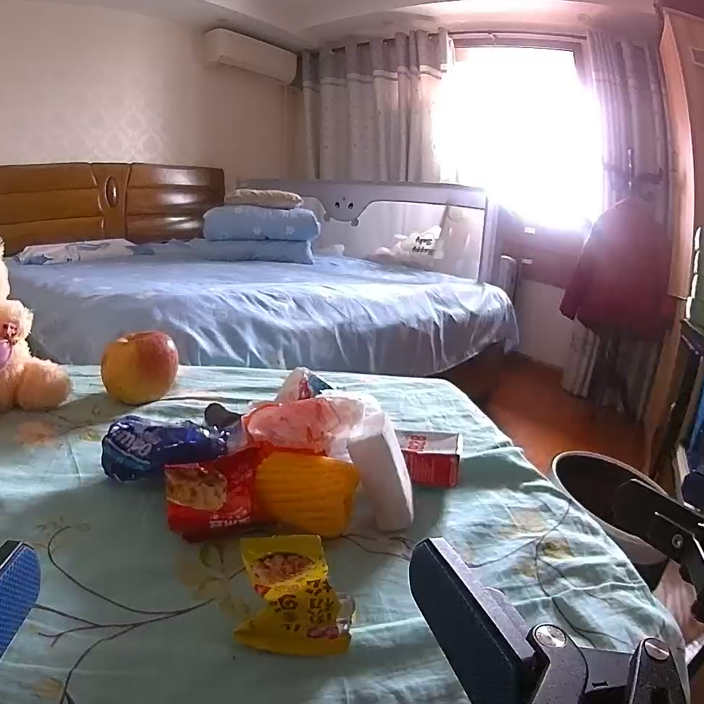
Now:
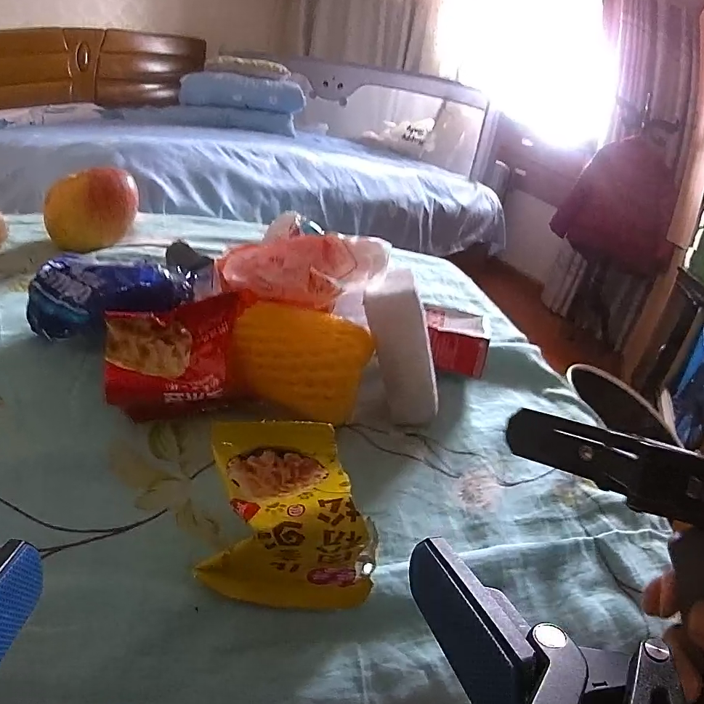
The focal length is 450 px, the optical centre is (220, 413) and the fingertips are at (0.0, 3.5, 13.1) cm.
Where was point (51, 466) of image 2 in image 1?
[130, 572]
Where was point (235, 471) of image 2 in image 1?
[257, 568]
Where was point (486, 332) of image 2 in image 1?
[461, 448]
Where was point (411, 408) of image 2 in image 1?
[392, 519]
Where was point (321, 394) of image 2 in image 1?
[318, 516]
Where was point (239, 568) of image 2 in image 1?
[261, 630]
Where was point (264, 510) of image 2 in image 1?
[273, 589]
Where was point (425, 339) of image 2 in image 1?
[397, 467]
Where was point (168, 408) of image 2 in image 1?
[213, 532]
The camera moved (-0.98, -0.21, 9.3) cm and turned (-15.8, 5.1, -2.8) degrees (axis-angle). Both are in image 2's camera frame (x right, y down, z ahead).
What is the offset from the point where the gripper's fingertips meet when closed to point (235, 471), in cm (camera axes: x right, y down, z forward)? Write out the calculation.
In image 1: (257, 568)
Lens distortion: too large to triangulate
Estimated depth ≈ 15.7 cm
Right of the camera = (x − centre x) × depth / focal length = (235 − 220) × 15.7 / 450 = 0.5 cm
Down from the camera = (y − centre y) × depth / focal length = (471 − 413) × 15.7 / 450 = 2.0 cm
From the fingertips = (right, down, depth) − fingertips = (0.5, 2.0, 15.7) − (0.0, 3.5, 13.1) = (0.5, -1.5, 2.6) cm
Between the fingers? no
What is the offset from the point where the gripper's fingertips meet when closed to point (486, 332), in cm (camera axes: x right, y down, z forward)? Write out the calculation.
In image 1: (461, 448)
Lens distortion: too large to triangulate
Estimated depth ≈ 26.8 cm
Right of the camera ≈ 18.4 cm
Down from the camera ≈ -5.6 cm
From the fingertips = (right, down, depth) − fingertips = (18.4, -5.6, 26.8) − (0.0, 3.5, 13.1) = (18.4, -9.1, 13.7) cm
Between the fingers? no
